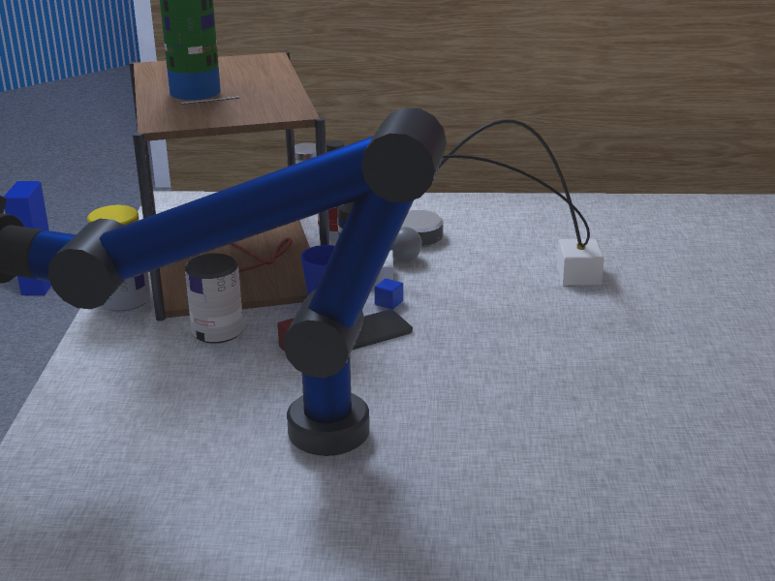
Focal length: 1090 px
**Question:** Which is closer to where the photo was taken from, the ball at pixel (407,245) or the can at pixel (214,297)?
**Answer:** The can.

**Question:** Which is closer to where the photo was taken from, pixel (421,400) or pixel (180,263)?
**Answer:** Pixel (421,400).

**Question:** Which is closer to where the photo was taken from, the cube at pixel (388,293) or pixel (14,528)?
**Answer:** Pixel (14,528).

**Question:** Which is closer to where the photo was taken from, pixel (157,291) or pixel (686,87)?
**Answer:** Pixel (157,291).

**Question:** Which is closer to where the photo was taken from, pixel (706,374) or pixel (232,80)?
**Answer:** Pixel (706,374).

**Question:** What distance separates the can at pixel (214,297) from the cube at pixel (388,293)? No need to be exact.
**Answer:** 0.3 metres.

**Question:** Estimate the true distance between the ball at pixel (407,245) and pixel (706,374). No need to be exact.
**Answer:** 0.5 metres.

**Question:** I'm wondering how far pixel (14,528) is from pixel (686,87). No need to be exact.
**Answer:** 1.5 metres.

